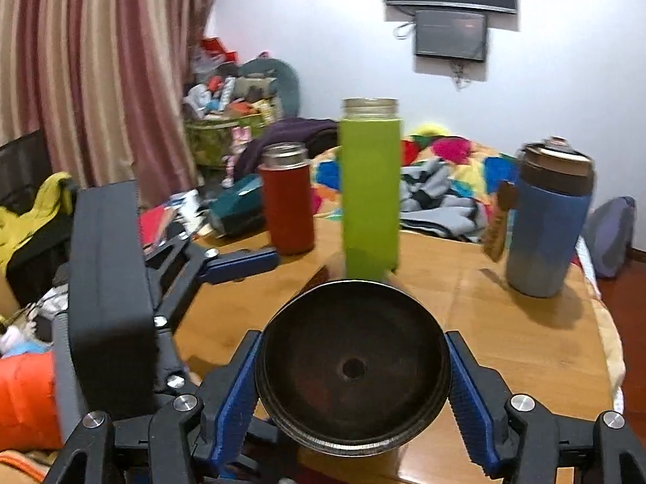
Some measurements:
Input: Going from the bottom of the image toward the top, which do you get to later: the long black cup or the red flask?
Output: the red flask
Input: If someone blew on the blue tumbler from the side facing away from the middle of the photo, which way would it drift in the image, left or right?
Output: left
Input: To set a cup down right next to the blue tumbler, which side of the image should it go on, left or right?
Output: right
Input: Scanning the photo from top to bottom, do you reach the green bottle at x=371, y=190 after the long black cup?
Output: no
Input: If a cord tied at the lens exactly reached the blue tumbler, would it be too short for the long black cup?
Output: no
